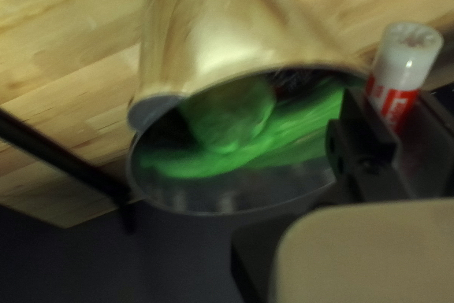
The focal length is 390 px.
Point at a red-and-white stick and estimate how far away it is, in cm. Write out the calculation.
Pixel: (412, 53)
Opposite edges: (374, 60), (422, 84)
Apparent size = sqrt((422 - 374)^2 + (84 - 60)^2) = 54 px
Real size ≈ 1.7 cm
Depth = focal length * real size / apparent size = 390 * 1.7 / 54 = 12.3 cm
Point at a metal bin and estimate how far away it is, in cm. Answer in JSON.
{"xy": [218, 18], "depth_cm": 22.2}
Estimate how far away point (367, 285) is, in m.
0.06
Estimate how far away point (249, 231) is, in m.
0.10
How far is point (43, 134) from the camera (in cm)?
46.2
